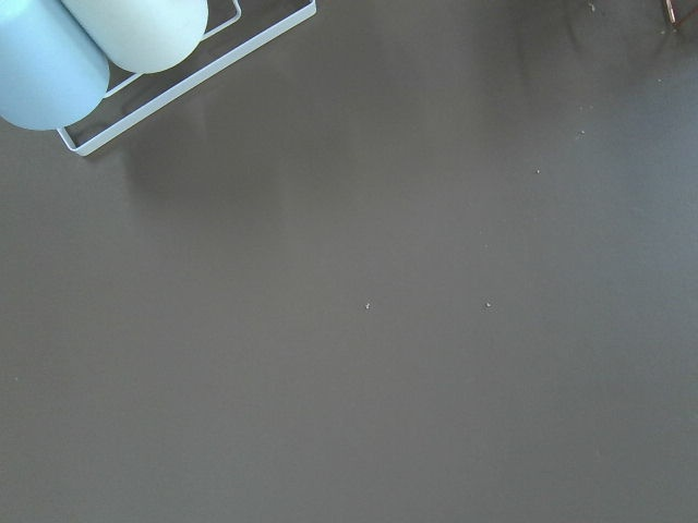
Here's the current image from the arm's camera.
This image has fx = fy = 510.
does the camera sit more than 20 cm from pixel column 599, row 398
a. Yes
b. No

a.

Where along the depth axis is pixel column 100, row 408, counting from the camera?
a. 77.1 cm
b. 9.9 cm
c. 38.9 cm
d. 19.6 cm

c.

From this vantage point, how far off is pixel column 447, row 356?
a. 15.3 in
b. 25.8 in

a.

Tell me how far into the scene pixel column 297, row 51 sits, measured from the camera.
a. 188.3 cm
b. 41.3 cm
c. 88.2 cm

b.

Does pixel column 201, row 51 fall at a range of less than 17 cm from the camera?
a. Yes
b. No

b.

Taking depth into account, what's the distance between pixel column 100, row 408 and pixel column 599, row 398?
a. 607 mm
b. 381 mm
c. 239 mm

b.

